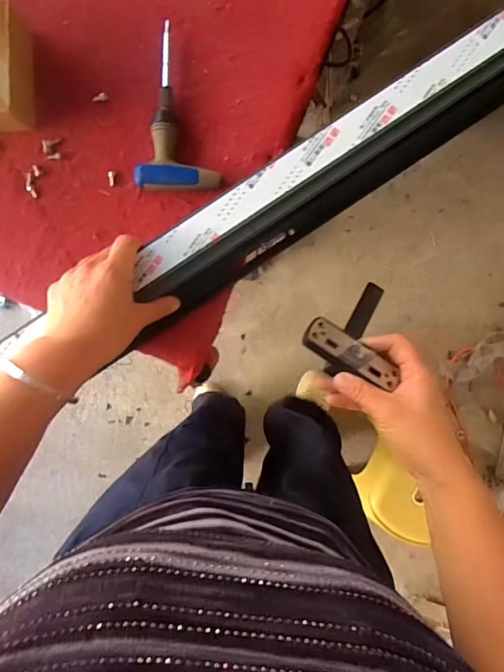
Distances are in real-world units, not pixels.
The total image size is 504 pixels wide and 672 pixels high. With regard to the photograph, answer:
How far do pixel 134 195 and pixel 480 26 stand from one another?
1.289 ft

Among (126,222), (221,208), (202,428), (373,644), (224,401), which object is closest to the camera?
(373,644)

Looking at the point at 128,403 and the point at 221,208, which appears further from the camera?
the point at 128,403

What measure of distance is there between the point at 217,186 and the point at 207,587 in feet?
1.30

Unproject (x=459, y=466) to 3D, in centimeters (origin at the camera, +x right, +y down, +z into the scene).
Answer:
(16.7, 10.5, 34.2)

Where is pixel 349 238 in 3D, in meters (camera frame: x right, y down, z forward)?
(0.301, -0.301, 1.318)

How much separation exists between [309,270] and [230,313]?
27.9 centimetres

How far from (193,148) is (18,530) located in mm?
1277

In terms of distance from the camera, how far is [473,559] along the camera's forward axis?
1.053ft

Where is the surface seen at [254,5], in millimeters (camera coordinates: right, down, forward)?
(3, -375, 484)

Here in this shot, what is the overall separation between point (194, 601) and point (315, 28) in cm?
55.9

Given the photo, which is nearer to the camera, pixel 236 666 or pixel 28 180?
pixel 236 666

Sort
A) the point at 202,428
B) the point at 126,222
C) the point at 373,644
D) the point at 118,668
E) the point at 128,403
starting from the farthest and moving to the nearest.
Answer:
the point at 128,403 → the point at 202,428 → the point at 126,222 → the point at 373,644 → the point at 118,668

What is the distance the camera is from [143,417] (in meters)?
1.28

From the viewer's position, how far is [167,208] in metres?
0.48

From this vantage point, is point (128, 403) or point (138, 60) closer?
point (138, 60)

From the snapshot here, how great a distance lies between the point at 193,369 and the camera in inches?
18.85

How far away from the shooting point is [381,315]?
52.36 inches

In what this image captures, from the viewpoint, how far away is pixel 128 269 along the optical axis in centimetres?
38.7

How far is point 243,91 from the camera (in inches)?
18.77

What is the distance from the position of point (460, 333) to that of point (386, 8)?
1.00m

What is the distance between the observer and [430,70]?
42.0 cm

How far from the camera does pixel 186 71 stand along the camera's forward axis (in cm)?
47.5
